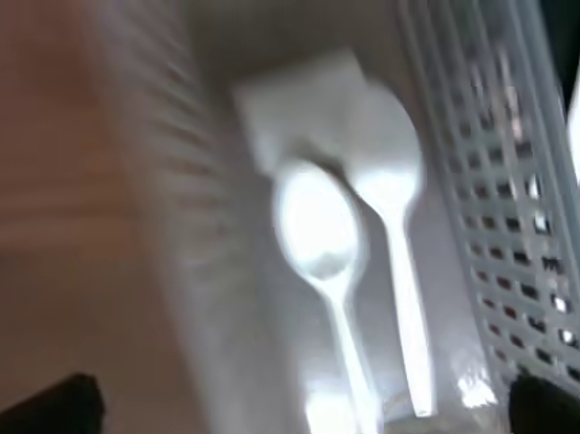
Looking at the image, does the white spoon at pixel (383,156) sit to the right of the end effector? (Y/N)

Y

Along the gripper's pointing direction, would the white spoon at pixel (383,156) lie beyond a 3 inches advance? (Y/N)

Y

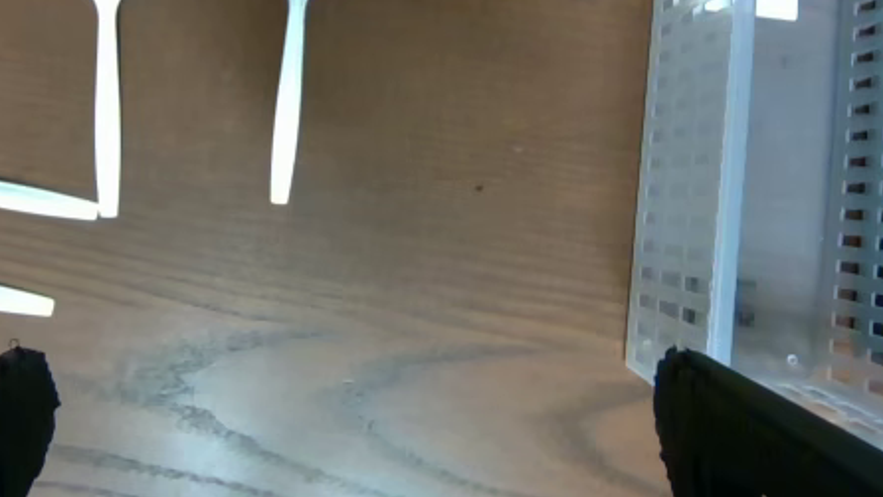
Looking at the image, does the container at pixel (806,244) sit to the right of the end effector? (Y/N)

Y

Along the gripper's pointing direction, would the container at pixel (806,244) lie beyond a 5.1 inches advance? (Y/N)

Y

